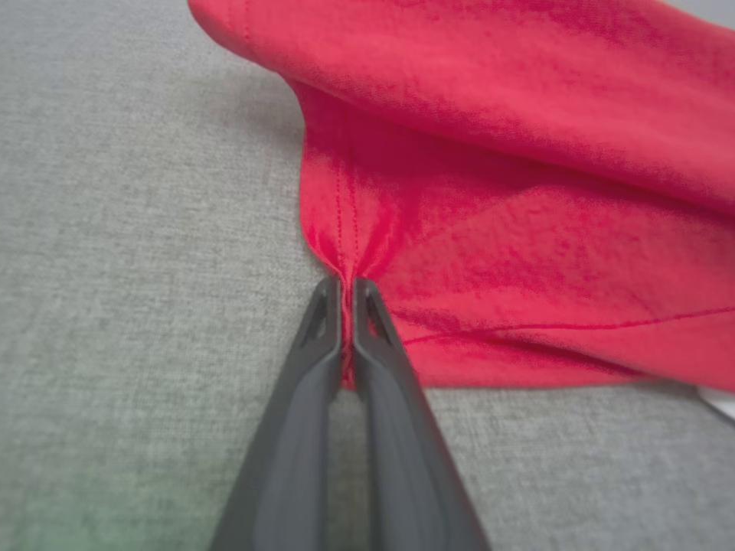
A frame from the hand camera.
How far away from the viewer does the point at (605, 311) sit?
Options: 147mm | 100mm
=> 100mm
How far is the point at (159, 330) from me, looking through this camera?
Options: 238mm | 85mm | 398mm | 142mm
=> 85mm
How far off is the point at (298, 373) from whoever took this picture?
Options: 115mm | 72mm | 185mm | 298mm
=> 72mm
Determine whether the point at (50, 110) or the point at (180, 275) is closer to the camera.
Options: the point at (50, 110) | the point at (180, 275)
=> the point at (180, 275)
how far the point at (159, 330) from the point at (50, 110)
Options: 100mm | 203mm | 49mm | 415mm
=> 100mm
